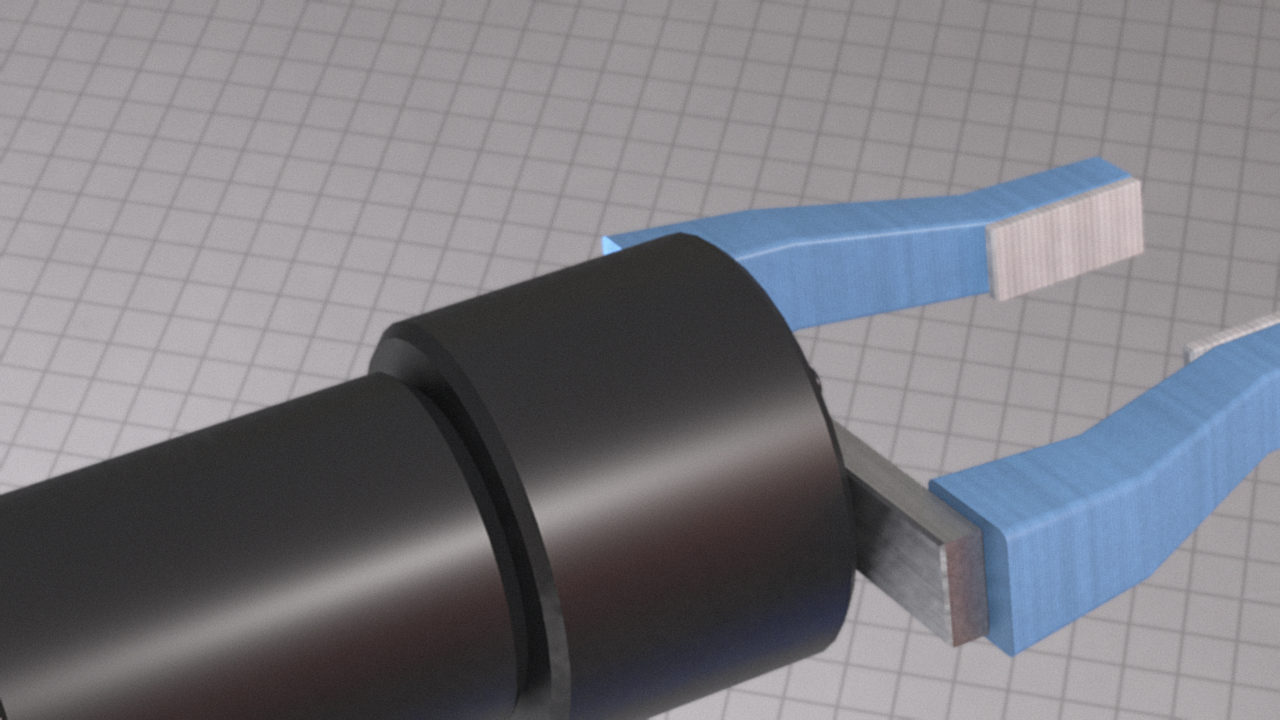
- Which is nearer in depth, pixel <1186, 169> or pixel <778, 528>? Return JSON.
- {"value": "pixel <778, 528>"}
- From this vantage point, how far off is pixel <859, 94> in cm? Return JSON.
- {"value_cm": 102.6}
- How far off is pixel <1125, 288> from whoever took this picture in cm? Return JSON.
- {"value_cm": 96.6}
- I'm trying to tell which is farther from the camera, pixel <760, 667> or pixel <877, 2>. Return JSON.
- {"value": "pixel <877, 2>"}
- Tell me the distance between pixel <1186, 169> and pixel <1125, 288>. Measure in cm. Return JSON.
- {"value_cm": 5.7}
